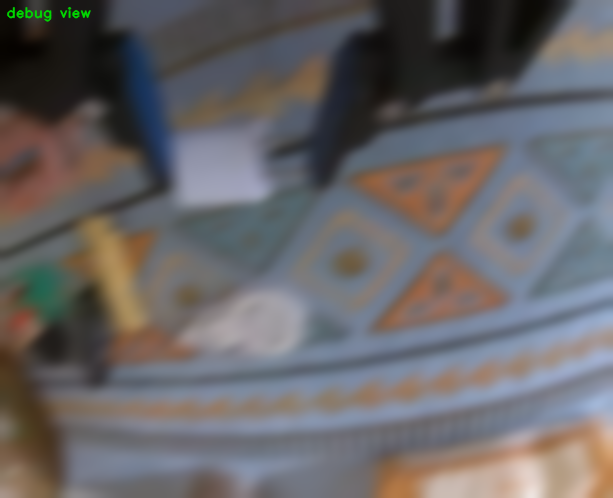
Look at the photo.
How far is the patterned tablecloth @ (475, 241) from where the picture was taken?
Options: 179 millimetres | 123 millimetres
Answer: 179 millimetres
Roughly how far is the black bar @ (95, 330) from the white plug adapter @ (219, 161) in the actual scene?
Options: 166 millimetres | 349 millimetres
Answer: 166 millimetres
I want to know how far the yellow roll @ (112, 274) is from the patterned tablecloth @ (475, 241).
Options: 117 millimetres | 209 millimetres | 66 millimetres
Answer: 209 millimetres
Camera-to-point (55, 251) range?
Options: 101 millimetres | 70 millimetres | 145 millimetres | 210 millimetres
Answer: 210 millimetres
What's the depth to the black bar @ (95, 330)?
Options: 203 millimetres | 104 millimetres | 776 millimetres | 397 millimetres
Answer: 203 millimetres
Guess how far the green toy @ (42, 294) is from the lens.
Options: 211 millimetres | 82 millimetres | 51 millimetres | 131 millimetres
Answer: 211 millimetres
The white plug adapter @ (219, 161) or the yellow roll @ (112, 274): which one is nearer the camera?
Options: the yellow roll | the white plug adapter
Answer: the white plug adapter
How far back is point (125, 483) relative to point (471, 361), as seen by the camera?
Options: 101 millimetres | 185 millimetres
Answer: 101 millimetres
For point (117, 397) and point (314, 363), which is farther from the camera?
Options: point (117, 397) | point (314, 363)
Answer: point (117, 397)
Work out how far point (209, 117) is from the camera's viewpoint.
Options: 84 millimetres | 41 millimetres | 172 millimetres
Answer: 172 millimetres
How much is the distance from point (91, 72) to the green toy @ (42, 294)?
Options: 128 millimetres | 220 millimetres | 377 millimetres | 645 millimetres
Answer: 220 millimetres
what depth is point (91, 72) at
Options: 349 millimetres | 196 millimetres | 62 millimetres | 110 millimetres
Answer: 62 millimetres
